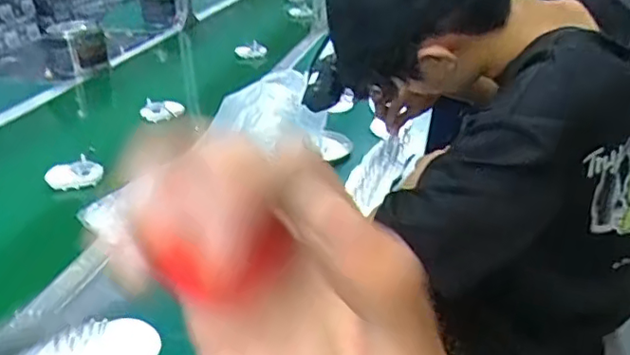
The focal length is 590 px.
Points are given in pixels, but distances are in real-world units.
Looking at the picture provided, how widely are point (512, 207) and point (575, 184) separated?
0.236ft

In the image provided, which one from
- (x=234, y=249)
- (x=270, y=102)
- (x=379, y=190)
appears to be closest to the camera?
(x=234, y=249)

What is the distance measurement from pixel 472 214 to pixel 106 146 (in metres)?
1.171

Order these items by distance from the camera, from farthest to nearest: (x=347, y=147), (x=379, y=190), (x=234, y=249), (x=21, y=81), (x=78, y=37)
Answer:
1. (x=21, y=81)
2. (x=78, y=37)
3. (x=347, y=147)
4. (x=379, y=190)
5. (x=234, y=249)

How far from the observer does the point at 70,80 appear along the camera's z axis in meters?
1.409

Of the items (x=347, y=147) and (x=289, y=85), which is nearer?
(x=289, y=85)

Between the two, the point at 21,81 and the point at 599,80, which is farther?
the point at 21,81

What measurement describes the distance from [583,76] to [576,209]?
6.07 inches

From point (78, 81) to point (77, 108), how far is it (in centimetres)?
7.8

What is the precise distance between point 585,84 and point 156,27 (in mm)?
1531

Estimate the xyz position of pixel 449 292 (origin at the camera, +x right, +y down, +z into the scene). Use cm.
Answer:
(17.3, 14.9, 76.5)

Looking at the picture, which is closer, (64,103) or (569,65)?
(569,65)

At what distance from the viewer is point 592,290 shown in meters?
0.797

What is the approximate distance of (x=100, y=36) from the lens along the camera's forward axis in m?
1.437

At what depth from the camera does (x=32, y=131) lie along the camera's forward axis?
1.528 m

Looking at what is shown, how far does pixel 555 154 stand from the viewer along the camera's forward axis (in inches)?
24.01

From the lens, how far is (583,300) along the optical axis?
2.641 ft

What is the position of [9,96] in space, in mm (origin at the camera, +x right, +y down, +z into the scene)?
(-834, -221, 1616)

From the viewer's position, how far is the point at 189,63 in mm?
1806

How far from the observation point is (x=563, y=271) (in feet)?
2.480

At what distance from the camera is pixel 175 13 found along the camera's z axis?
180.8cm

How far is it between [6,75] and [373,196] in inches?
45.97

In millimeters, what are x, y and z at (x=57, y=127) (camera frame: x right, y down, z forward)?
(-657, -127, 1511)
